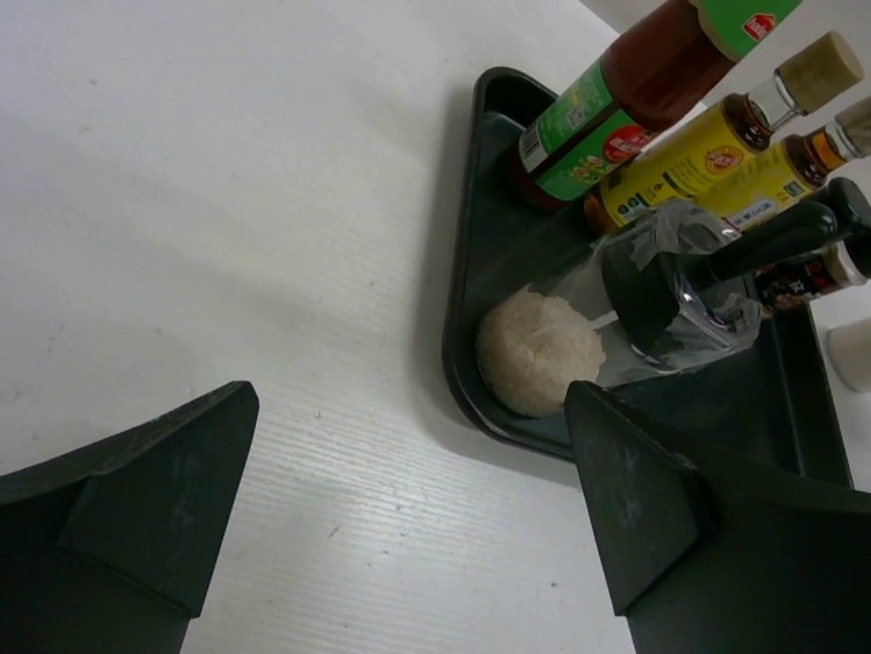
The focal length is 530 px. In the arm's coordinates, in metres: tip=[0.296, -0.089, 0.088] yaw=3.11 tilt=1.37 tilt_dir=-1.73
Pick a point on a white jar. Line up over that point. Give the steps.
White jar: pixel (542, 349)
Where the gripper would land: (310, 451)
Error right in the image ≈ 0.089 m
Error up in the image ≈ 0.048 m
Image right, in the arm's axes = (cos(yaw), sin(yaw)) = (cos(3.11), sin(3.11)) = (-1.000, 0.032)
Image up, in the arm's axes = (-sin(yaw), cos(yaw)) = (-0.032, -1.000)
Move = error right * image right + error up * image up = 0.089 * (-1.000, 0.032) + 0.048 * (-0.032, -1.000) = (-0.091, -0.045) m
Target = tip + move = (0.296, -0.089) + (-0.091, -0.045) = (0.205, -0.134) m
Distance to move = sqrt((-0.091)^2 + (-0.045)^2) = 0.102 m
Lined up before moving (within 0.02 m)? 0.102 >= 0.02, so no
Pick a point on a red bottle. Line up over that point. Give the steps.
Red bottle: pixel (619, 89)
Where the gripper would land: (310, 451)
Error right in the image ≈ 0.107 m
Error up in the image ≈ 0.172 m
Image right, in the arm's axes = (cos(yaw), sin(yaw)) = (cos(3.11), sin(3.11)) = (-1.000, 0.032)
Image up, in the arm's axes = (-sin(yaw), cos(yaw)) = (-0.032, -1.000)
Move = error right * image right + error up * image up = 0.107 * (-1.000, 0.032) + 0.172 * (-0.032, -1.000) = (-0.113, -0.169) m
Target = tip + move = (0.296, -0.089) + (-0.113, -0.169) = (0.183, -0.258) m
Distance to move = sqrt((-0.113)^2 + (-0.169)^2) = 0.203 m
Lined up before moving (within 0.02 m)? 0.203 >= 0.02, so no
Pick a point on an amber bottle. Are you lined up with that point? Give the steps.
Amber bottle: pixel (686, 153)
Where the gripper would land: (310, 451)
Error right in the image ≈ 0.173 m
Error up in the image ≈ 0.172 m
Image right, in the arm's axes = (cos(yaw), sin(yaw)) = (cos(3.11), sin(3.11)) = (-1.000, 0.032)
Image up, in the arm's axes = (-sin(yaw), cos(yaw)) = (-0.032, -1.000)
Move = error right * image right + error up * image up = 0.173 * (-1.000, 0.032) + 0.172 * (-0.032, -1.000) = (-0.179, -0.166) m
Target = tip + move = (0.296, -0.089) + (-0.179, -0.166) = (0.117, -0.255) m
Distance to move = sqrt((-0.179)^2 + (-0.166)^2) = 0.244 m
Lined up (within 0.02 m)? 0.244 >= 0.02, so no
